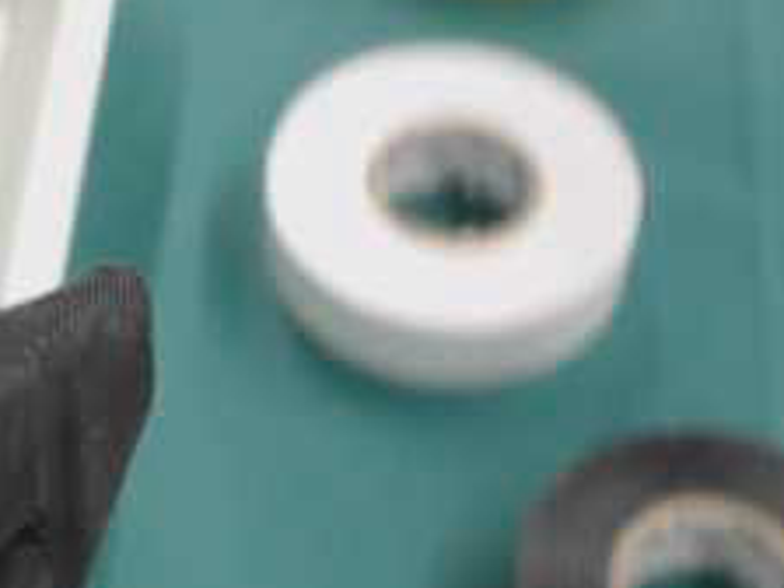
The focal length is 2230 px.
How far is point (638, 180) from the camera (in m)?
0.452
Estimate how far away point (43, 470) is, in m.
0.144
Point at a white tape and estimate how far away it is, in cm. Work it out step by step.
Position in the image: (449, 187)
Opposite edges: (267, 215), (638, 215)
Span in pixels = 638 − 267 = 371 px
Physical span ≈ 7.4 cm
Distance = focal length × physical span ÷ span in pixels = 2230 × 7.4 ÷ 371 = 44.5 cm
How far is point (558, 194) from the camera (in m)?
0.446
